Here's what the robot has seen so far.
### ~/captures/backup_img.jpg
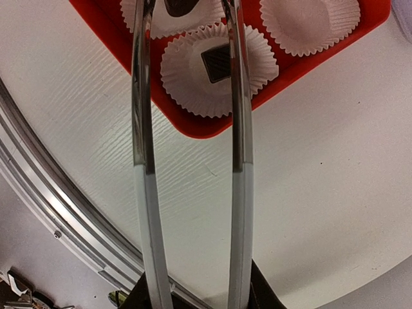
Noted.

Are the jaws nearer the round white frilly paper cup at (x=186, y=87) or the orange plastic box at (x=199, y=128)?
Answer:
The orange plastic box
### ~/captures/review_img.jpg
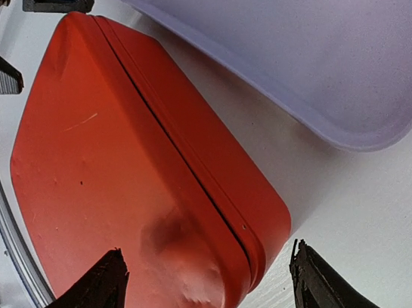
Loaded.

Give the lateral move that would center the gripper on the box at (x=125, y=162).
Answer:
Left: 3.5 centimetres
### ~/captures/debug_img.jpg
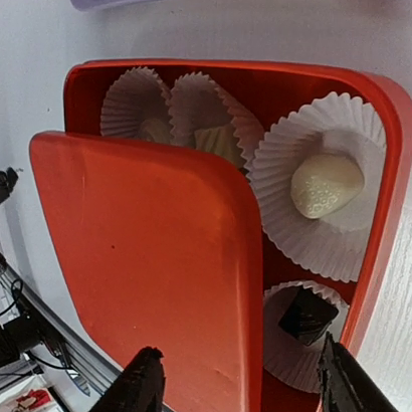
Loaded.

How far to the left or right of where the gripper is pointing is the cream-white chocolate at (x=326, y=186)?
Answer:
Right: 4.0 centimetres
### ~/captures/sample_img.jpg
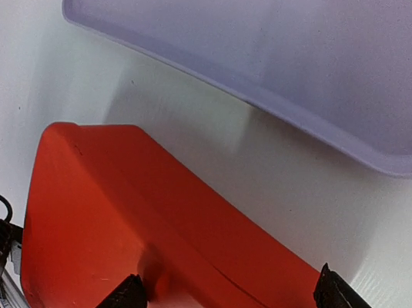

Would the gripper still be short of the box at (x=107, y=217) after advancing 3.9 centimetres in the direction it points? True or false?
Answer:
False
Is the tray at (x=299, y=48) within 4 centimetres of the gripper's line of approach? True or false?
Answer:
False
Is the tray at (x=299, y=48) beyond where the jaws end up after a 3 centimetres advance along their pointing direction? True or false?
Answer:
True
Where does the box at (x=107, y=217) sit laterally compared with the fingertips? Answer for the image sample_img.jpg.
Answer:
Left: 4.9 centimetres
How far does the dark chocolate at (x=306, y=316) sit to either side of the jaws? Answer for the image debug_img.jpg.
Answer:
Right: 3.7 centimetres
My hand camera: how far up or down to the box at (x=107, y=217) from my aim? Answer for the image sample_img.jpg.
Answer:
Up: 2.3 centimetres
